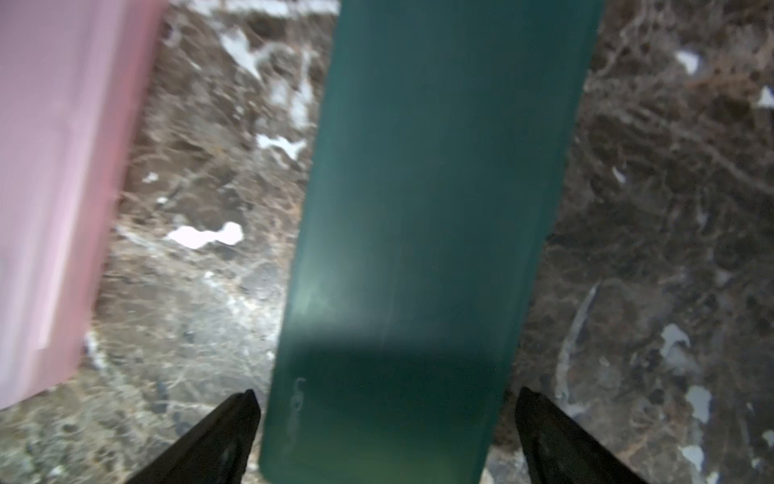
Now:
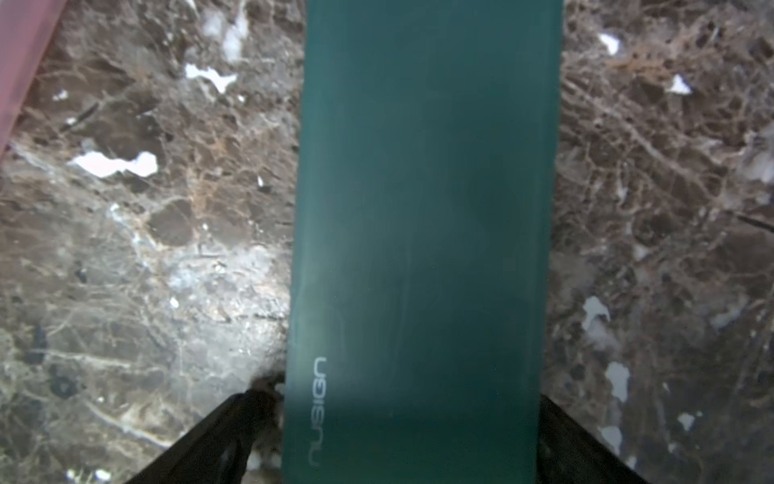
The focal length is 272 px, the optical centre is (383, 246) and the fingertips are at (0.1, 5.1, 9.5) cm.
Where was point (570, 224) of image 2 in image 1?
[646, 255]
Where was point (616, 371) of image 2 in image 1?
[697, 394]
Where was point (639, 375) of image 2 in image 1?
[721, 396]
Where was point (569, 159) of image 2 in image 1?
[644, 189]
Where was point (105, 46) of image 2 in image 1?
[182, 127]
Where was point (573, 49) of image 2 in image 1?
[646, 73]
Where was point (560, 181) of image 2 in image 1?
[635, 212]
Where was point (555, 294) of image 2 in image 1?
[631, 324]
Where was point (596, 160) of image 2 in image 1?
[673, 188]
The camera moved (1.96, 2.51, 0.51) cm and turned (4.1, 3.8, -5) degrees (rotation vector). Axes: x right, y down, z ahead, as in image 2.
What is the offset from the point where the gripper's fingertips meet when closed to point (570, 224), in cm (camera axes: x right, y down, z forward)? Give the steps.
Same point in image 1: (646, 255)
Lens distortion: small
Corrected for the turn = (646, 255) rotated by (-4.1, -3.8, 5) degrees = (612, 294)
Disparity in y = 294 - 224 = 70 px
Pixels from centre = 294 - 246 = 48 px
Depth = (focal length * move down - pixels from centre * move ahead) / disparity = (272 * 2.51 - 48 * 0.51) / 70 = (682.72 - 24.48) / 70 = 658.24 / 70 = 9.4 cm
Right of the camera = (x - centre x) * depth / focal length = (570 - 383) * 9.4 / 272 = 6.5 cm
Down from the camera = (y - centre y) * depth / focal length = (224 - 246) * 9.4 / 272 = -0.8 cm
Offset = (right, down, depth) - fingertips = (6.5, -0.8, 9.4) - (0.1, 5.1, 9.5) = (6.4, -5.9, -0.1) cm
Between the fingers? no
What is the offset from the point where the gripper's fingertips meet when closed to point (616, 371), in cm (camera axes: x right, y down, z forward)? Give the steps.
Same point in image 1: (697, 394)
Lens distortion: small
Corrected for the turn = (697, 394) rotated by (-4.1, -3.8, 5) degrees = (656, 435)
Disparity in y = 435 - 371 = 64 px
Pixels from centre = 435 - 246 = 189 px
Depth = (focal length * move down - pixels from centre * move ahead) / disparity = (272 * 2.51 - 189 * 0.51) / 64 = (682.72 - 96.39) / 64 = 586.33 / 64 = 9.2 cm
Right of the camera ≈ 7.9 cm
Down from the camera ≈ 3.9 cm
Offset = (right, down, depth) - fingertips = (7.9, 3.9, 9.2) - (0.1, 5.1, 9.5) = (7.8, -1.2, -0.3) cm
Between the fingers? no
